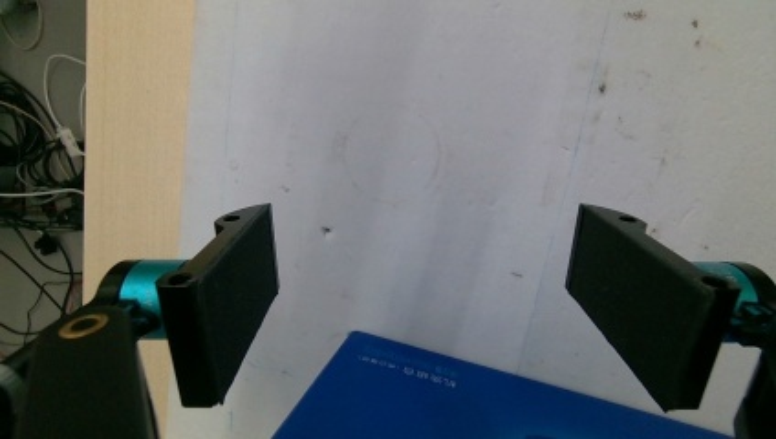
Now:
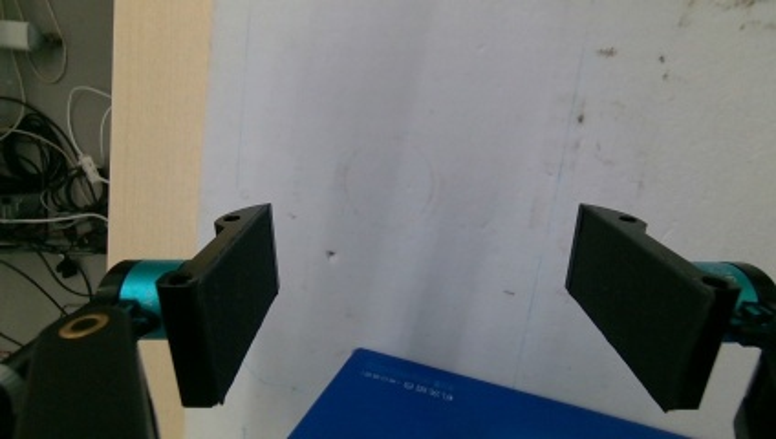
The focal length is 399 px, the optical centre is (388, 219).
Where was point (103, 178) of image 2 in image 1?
[83, 152]
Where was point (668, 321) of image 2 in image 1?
on the gripper
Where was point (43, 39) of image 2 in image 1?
[16, 2]
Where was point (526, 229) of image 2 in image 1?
[537, 207]
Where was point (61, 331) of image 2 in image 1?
on the gripper
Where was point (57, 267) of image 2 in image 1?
[36, 244]
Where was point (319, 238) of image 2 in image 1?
[314, 213]
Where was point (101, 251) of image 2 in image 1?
[80, 228]
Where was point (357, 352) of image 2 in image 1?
[353, 335]
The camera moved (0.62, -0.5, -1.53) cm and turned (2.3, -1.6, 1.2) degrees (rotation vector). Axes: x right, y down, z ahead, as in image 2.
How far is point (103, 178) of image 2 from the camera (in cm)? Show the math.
Same point in image 1: (83, 152)
Lens distortion: small
With the camera's turn undone = (83, 152) rotated by (-2.3, 1.6, -1.2) degrees = (101, 176)
Parallax in x = 101 - 103 = -2 px, too small to triangulate
Depth ~ 104.2 cm
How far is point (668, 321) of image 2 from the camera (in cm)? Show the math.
Same point in image 1: it moves with the camera, so can't triangulate
Depth ~ 7.4 cm
